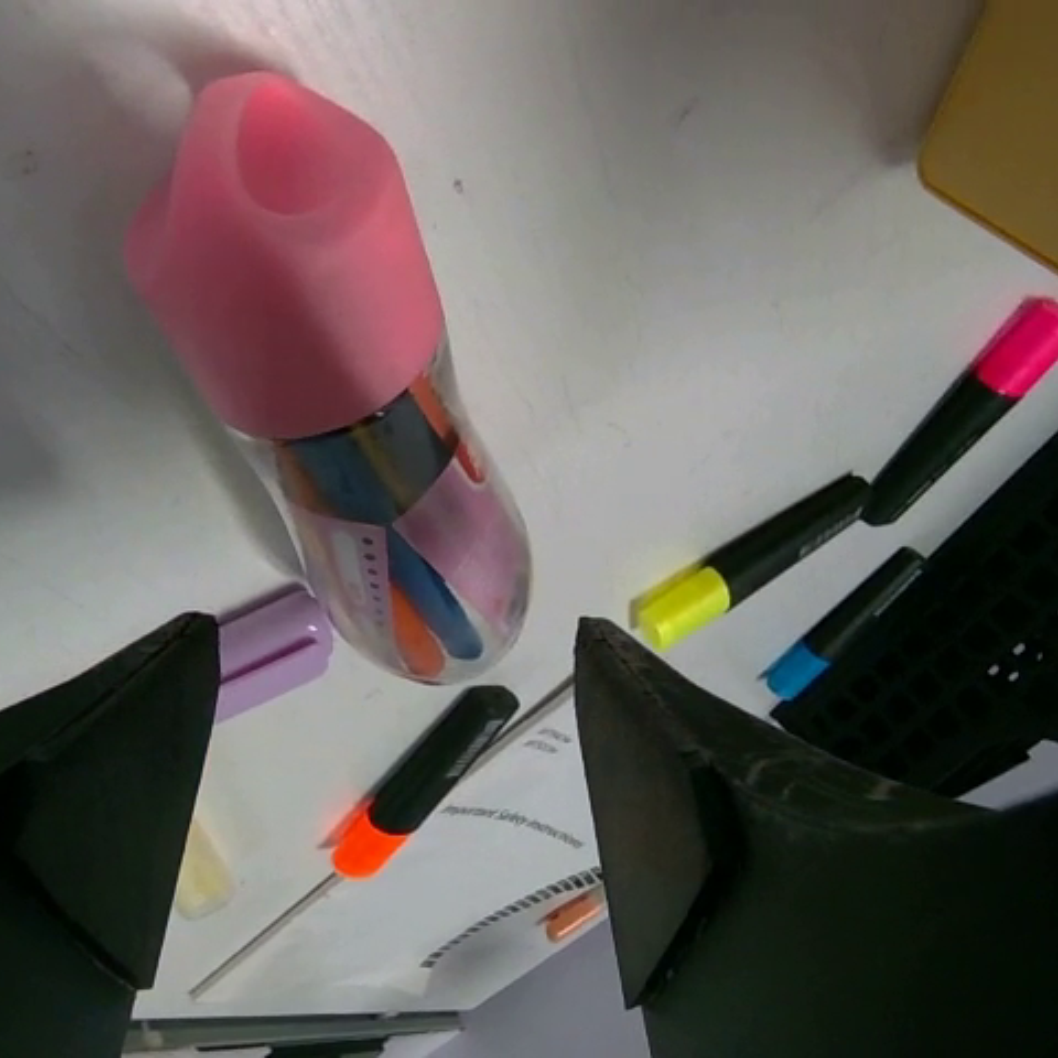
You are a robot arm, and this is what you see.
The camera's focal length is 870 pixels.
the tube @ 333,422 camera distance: 13.0 centimeters.
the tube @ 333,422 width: 3.7 centimeters.
